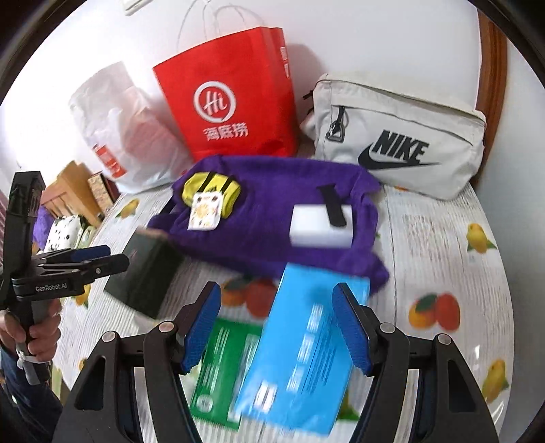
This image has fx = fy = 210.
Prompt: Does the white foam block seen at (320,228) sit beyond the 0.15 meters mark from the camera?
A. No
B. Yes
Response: B. Yes

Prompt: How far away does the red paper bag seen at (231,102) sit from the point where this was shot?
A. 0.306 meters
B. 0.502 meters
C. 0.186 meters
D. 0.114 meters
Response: A. 0.306 meters

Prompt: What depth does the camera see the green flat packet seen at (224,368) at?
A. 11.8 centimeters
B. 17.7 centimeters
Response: B. 17.7 centimeters

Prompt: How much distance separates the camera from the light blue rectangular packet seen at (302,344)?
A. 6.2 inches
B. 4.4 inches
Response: A. 6.2 inches

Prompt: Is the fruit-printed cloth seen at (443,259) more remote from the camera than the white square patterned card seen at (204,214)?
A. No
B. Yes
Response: A. No

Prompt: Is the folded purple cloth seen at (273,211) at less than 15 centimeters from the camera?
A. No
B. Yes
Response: A. No

